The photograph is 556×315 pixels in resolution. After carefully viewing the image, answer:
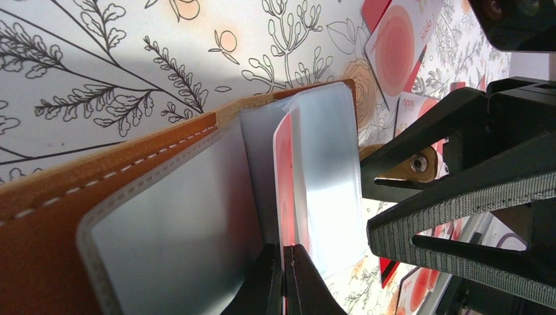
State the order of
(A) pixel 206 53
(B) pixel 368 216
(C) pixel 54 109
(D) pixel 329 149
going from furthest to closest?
(B) pixel 368 216 > (D) pixel 329 149 > (A) pixel 206 53 > (C) pixel 54 109

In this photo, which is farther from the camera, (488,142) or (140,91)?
(488,142)

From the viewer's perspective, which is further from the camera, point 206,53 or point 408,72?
point 408,72

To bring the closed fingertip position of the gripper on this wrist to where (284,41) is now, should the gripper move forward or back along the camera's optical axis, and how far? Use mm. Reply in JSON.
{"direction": "forward", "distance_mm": 18}

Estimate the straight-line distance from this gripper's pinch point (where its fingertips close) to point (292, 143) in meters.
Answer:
0.04

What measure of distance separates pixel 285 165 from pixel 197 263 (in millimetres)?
44

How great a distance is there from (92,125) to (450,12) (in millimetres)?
285

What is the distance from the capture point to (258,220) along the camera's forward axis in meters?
0.11

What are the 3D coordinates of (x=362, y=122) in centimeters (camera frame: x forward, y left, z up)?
(16.6, -4.9, 2.0)

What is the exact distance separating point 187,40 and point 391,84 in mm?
141

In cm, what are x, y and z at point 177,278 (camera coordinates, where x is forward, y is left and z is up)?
(7.7, 2.8, -3.3)

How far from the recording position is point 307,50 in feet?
0.41

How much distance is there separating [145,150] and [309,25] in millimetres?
86

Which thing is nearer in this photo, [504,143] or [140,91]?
[140,91]

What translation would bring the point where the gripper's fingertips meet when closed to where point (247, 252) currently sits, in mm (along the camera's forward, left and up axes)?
(4, 13, 1)

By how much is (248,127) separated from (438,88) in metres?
0.22

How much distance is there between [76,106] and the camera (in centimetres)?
6.8

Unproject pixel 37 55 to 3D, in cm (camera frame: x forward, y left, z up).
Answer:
(6.2, 5.3, 2.2)

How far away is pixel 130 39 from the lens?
0.07 metres

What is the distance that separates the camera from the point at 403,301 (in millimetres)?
269

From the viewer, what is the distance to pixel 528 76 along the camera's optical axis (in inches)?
20.32

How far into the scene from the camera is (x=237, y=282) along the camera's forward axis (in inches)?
3.74

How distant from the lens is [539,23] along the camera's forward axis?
104mm

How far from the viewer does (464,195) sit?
0.09m

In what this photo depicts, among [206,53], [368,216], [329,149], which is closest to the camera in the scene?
[206,53]

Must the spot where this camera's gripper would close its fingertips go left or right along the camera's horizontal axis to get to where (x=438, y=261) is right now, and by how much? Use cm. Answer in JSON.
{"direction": "right", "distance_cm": 5.8}

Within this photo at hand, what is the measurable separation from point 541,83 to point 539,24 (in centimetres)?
3.7
